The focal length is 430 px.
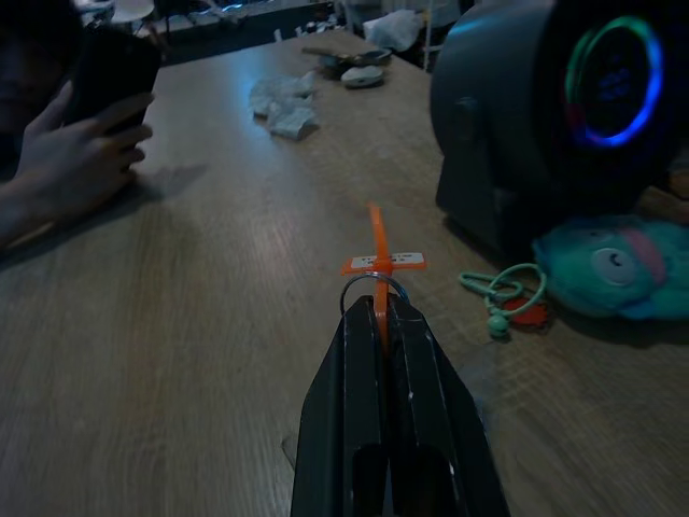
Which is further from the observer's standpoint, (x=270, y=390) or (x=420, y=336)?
(x=270, y=390)

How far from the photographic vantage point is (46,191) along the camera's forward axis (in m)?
0.41

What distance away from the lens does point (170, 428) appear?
0.24 metres

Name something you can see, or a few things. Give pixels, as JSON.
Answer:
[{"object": "orange plastic tag", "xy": [376, 262]}]

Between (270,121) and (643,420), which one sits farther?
(270,121)

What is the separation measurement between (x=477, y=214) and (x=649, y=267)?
105 millimetres

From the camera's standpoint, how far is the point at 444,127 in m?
0.30

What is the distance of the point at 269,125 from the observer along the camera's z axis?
573 millimetres

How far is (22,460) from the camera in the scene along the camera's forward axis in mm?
240

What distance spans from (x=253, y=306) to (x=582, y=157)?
232 millimetres

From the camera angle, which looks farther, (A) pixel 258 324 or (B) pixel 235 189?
(B) pixel 235 189

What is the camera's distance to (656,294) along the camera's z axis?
0.778 ft

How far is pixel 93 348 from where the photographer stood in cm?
30.2

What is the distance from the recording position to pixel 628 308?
0.24 meters

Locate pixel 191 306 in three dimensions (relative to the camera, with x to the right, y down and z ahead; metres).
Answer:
(-0.115, 0.036, 0.322)

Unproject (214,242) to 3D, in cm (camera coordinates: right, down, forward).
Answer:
(-11.6, -1.3, 38.5)

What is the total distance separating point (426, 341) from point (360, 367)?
15 millimetres

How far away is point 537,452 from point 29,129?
50.1 cm
